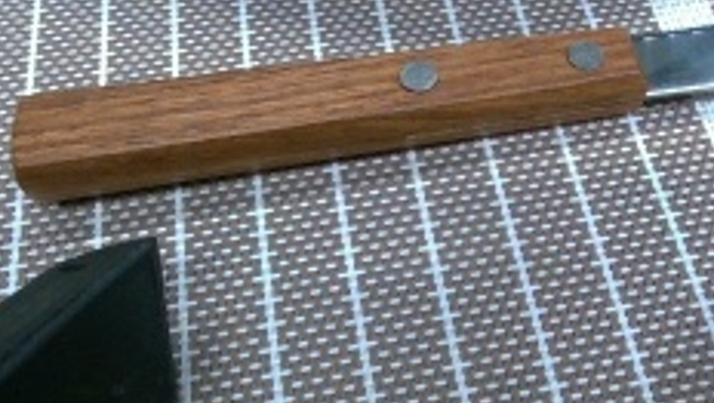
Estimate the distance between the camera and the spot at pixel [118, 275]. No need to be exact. Somewhere near 77 mm.
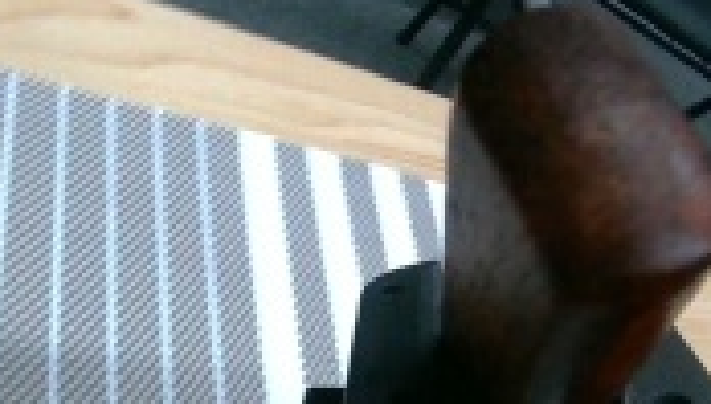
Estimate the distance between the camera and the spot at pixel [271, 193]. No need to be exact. Somewhere near 266 mm.
